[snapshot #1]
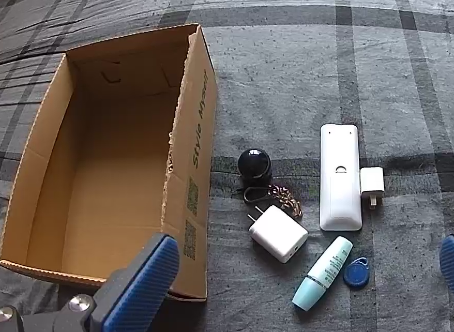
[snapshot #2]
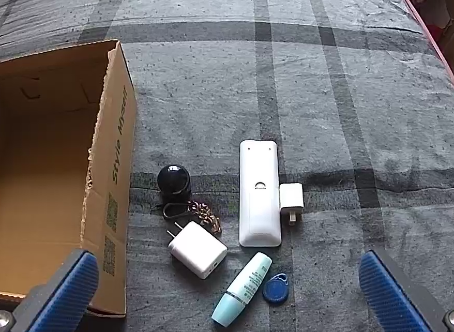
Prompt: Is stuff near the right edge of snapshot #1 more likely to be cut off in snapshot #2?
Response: no

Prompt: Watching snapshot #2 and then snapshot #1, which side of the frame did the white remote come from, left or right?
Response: left

